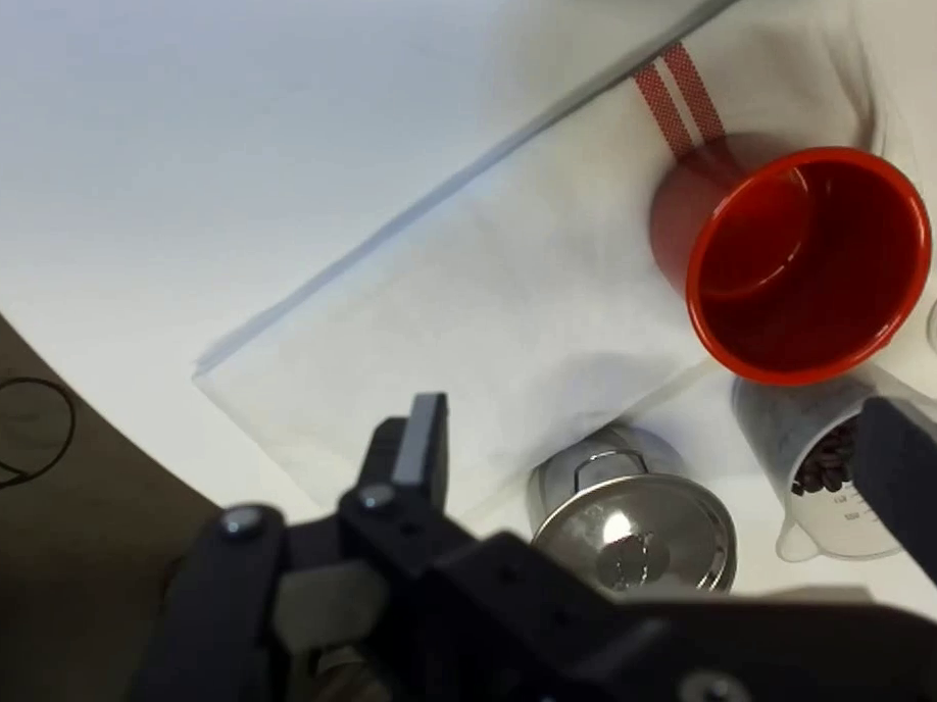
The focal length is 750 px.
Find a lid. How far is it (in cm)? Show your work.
Location: (641, 530)
Opposite edges: (537, 532), (733, 532)
Apparent span = 733 - 537 = 196 px
Physical span ≈ 9.4 cm
Depth = focal length · physical span / apparent span = 750 · 9.4 / 196 = 36.0 cm
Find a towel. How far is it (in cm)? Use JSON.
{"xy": [504, 305], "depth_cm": 36.2}
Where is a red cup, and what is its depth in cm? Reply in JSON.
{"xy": [790, 244], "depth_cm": 35.0}
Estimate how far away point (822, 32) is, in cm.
31.4
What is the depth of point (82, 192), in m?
0.330
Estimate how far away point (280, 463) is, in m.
0.391
